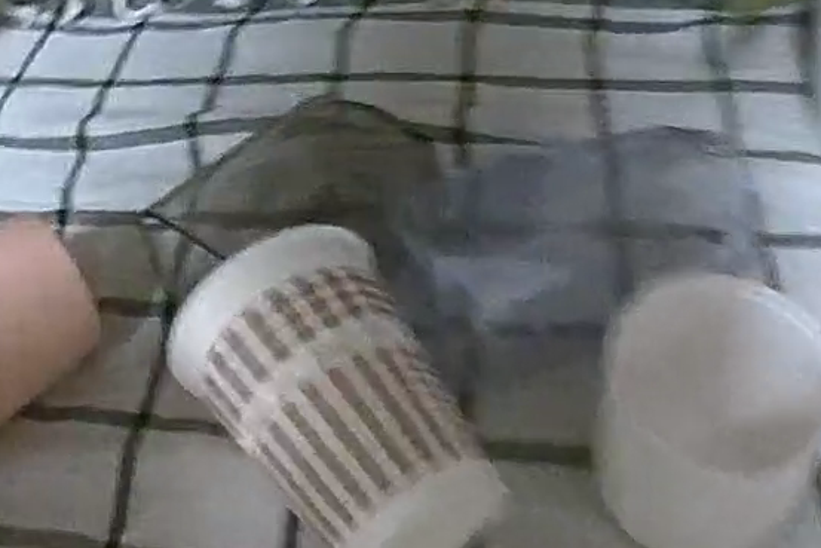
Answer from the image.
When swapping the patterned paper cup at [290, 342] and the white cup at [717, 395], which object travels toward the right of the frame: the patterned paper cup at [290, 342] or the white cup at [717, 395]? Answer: The patterned paper cup
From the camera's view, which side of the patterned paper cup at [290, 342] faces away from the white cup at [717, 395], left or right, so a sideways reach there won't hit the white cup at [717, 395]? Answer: Left
